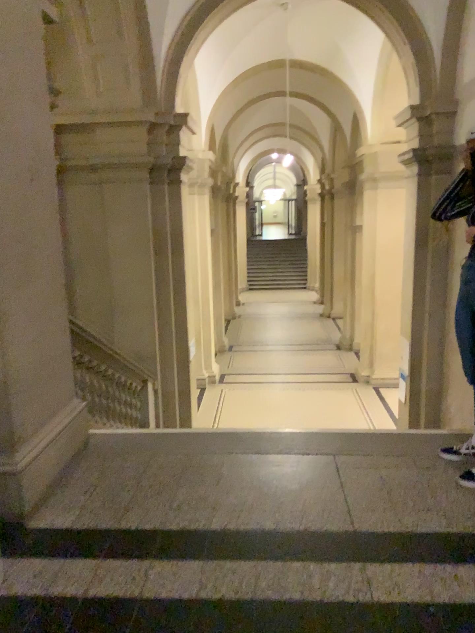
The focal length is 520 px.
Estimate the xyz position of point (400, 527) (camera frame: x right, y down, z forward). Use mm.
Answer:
(681, 901, 2168)

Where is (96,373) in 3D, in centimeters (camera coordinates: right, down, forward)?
(-124, 57, 463)

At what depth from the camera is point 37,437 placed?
2445 millimetres

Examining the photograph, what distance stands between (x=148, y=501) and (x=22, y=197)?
1.49 meters

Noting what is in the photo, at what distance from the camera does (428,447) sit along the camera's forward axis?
9.36 feet

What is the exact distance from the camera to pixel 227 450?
291cm

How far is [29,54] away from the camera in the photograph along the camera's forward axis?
243 cm

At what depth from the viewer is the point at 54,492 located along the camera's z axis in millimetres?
2484

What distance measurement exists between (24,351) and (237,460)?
1227 mm

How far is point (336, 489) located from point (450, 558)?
61 cm

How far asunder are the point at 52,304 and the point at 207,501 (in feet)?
4.09

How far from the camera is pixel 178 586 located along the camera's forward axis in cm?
186

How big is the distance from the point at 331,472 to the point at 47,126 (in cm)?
228

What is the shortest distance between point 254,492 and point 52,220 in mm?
1684

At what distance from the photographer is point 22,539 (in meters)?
2.07

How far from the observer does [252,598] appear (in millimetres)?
1801

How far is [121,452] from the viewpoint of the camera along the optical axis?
2887mm

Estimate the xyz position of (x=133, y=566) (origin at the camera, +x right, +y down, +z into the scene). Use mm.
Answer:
(-384, 959, 1953)
